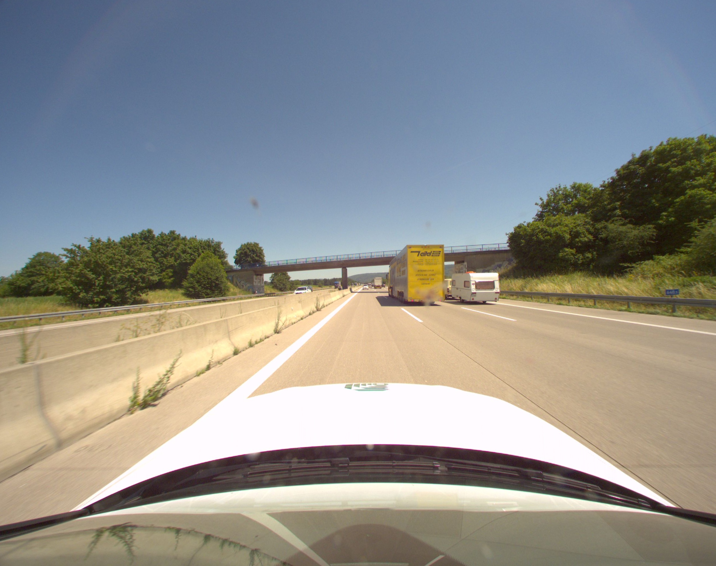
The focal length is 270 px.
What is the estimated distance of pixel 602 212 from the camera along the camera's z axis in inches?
1307

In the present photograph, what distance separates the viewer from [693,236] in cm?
1852

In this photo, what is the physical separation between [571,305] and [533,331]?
36.9 ft

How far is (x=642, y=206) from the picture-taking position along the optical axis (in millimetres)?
29343

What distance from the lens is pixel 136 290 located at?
107 ft

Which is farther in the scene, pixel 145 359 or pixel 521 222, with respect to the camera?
pixel 521 222

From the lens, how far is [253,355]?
18.8 ft

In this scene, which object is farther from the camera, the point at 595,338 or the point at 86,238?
the point at 86,238

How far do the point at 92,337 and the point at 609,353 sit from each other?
10.4 meters

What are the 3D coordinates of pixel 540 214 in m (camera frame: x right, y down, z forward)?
(32.92, -12.21, 49.61)

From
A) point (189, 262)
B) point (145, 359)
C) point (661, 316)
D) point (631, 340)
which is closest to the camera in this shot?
point (145, 359)

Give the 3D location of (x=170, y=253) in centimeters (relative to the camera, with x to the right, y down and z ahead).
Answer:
(-4366, -622, 6079)

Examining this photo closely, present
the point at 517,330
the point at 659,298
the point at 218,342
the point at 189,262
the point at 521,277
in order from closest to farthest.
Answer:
the point at 218,342, the point at 517,330, the point at 659,298, the point at 521,277, the point at 189,262

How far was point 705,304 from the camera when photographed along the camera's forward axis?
1057 centimetres

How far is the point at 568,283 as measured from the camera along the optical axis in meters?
21.5

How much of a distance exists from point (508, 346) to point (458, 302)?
14.8m

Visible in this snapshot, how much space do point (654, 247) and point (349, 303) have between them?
33.4 meters

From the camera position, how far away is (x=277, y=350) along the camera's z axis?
6213 millimetres

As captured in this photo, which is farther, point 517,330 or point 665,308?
point 665,308

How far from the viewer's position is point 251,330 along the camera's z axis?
23.8 ft

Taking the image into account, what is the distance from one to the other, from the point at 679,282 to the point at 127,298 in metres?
48.4

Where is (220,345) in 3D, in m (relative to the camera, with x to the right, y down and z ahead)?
(-3.01, 1.35, 5.67)

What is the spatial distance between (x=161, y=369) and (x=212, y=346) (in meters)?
1.35
